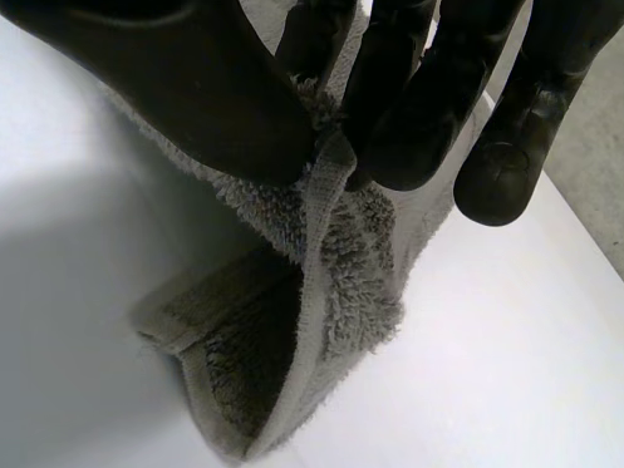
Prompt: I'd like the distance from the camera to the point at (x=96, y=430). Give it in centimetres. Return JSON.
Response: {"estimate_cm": 12.8}

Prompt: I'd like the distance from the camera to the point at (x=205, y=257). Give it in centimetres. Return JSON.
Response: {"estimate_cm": 17.6}

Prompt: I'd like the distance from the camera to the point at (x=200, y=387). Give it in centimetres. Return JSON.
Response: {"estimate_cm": 15.0}

